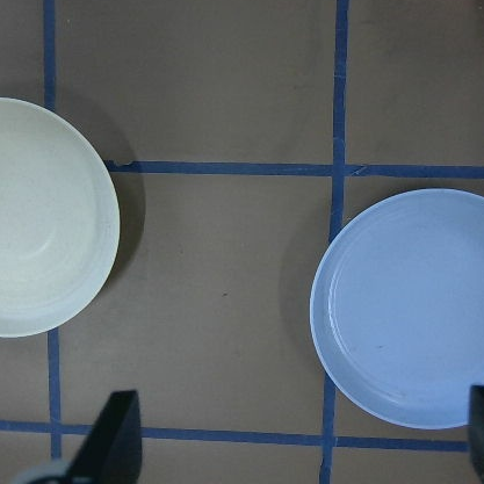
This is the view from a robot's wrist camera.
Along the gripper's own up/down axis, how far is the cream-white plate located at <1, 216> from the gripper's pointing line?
0.014 m up
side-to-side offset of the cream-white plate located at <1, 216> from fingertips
0.239 m to the left
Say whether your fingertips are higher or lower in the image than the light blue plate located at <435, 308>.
lower
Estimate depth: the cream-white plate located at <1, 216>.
roughly 0.470 m
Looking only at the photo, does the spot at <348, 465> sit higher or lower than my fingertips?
lower
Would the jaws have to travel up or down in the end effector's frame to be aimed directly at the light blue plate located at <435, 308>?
down
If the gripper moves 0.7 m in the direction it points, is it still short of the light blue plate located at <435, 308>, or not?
no
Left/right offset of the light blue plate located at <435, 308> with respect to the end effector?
0.136 m to the right
